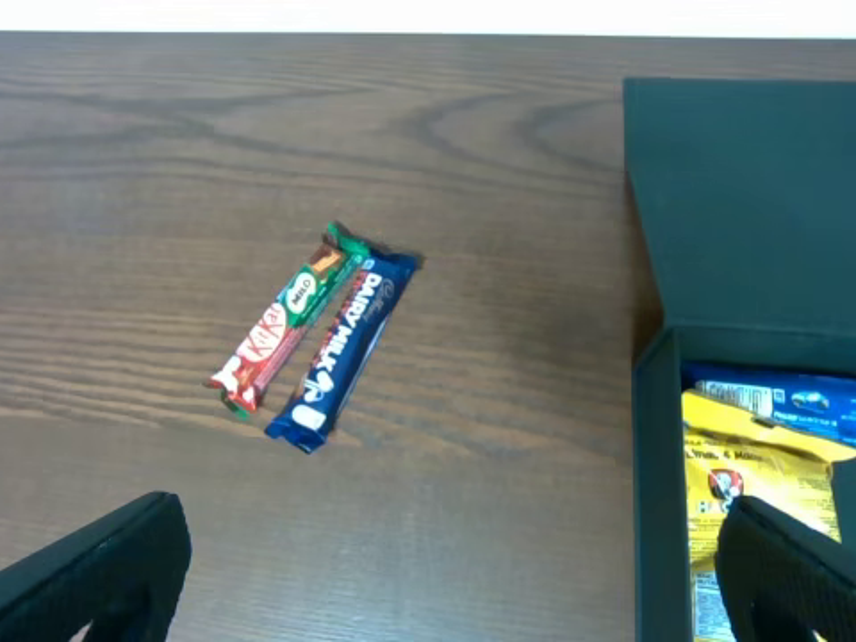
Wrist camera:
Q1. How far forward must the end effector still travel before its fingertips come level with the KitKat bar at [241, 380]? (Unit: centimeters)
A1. 24.8cm

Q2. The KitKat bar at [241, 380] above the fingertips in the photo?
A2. yes

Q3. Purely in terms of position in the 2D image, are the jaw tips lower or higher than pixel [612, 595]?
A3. higher

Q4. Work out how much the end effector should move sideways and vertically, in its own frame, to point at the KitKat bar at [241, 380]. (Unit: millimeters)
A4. 132mm to the left, 127mm down

